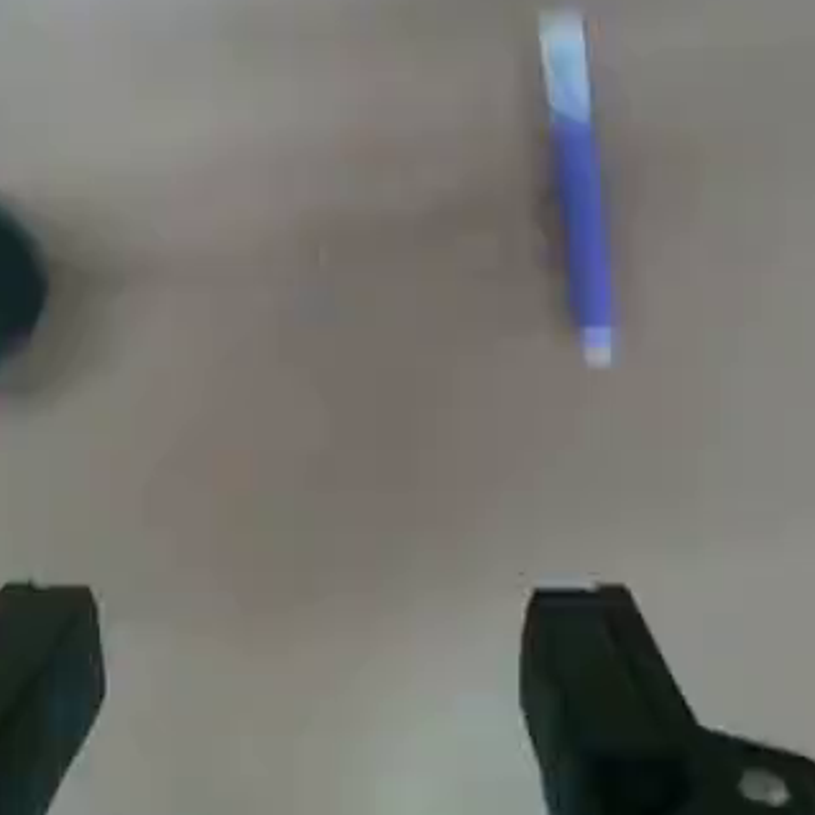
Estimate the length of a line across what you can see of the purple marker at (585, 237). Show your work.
Actual size ≈ 14.7 cm
Opposite edges: (560, 10), (600, 366)
Size in pixels = √((600 − 560)² + (366 − 10)²) = 358 px
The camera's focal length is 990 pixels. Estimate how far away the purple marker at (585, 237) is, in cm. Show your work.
Distance = focal length × actual size ÷ size in pixels = 990 × 14.7 ÷ 358 = 40.7 cm
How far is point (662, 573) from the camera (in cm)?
46.4
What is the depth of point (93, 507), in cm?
45.1
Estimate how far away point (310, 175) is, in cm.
38.6
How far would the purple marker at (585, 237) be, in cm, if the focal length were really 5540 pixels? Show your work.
Distance = focal length × actual size ÷ size in pixels = 5540 × 14.7 ÷ 358 = 227.5 cm
